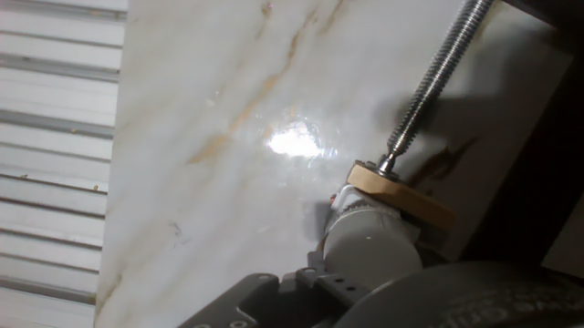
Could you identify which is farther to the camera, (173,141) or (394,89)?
(173,141)

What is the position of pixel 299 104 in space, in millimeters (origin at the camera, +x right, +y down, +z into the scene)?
(1, -46, 310)

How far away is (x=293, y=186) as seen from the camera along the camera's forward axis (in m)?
0.32

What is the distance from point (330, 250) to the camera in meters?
0.19

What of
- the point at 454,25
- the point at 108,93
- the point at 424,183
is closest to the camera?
the point at 454,25

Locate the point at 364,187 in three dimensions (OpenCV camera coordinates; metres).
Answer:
(0.047, 0.015, 0.287)

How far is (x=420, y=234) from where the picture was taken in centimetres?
30.7

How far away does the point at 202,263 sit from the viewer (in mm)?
327

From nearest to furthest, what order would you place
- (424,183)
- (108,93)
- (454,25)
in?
(454,25), (424,183), (108,93)

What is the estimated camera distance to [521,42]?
0.29 m

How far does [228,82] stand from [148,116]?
0.227 ft

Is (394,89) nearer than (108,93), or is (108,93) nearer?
(394,89)

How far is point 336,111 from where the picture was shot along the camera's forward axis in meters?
0.31

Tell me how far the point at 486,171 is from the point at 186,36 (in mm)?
245

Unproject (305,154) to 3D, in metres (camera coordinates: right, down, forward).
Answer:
(0.006, -0.009, 0.312)

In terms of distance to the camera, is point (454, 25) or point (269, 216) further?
point (269, 216)

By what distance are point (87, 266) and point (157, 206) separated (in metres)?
0.08

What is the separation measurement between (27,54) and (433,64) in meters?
0.32

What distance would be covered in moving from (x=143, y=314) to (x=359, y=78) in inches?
9.96

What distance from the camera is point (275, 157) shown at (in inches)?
12.39

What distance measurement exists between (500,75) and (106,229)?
0.32 metres

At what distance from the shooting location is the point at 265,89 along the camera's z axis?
312 millimetres

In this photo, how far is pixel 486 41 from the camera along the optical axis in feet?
0.96
